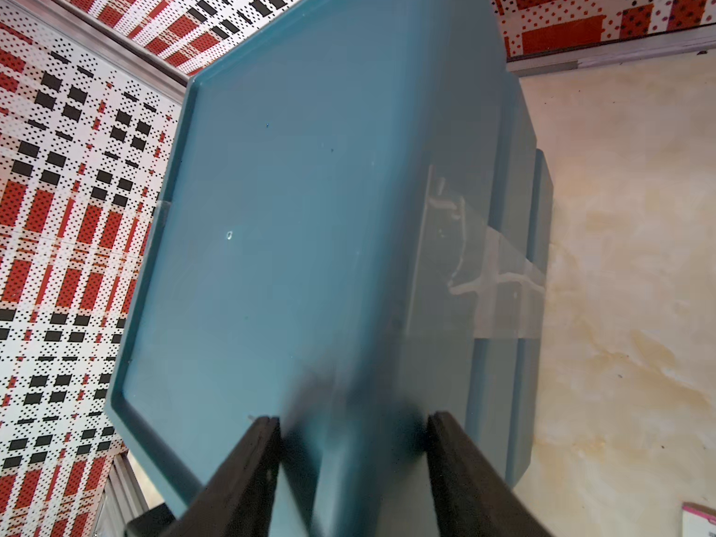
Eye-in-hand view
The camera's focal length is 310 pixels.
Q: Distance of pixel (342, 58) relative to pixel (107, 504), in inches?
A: Looks like 36.3 inches.
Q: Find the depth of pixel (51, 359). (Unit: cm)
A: It's about 57.5 centimeters away.
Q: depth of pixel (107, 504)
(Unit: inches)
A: 25.7 inches.
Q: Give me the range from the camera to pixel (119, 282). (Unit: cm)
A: It's roughly 63.1 centimeters from the lens.
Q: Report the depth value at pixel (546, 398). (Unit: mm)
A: Roughly 247 millimeters from the viewpoint.
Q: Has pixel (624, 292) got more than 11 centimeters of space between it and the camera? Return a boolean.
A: true
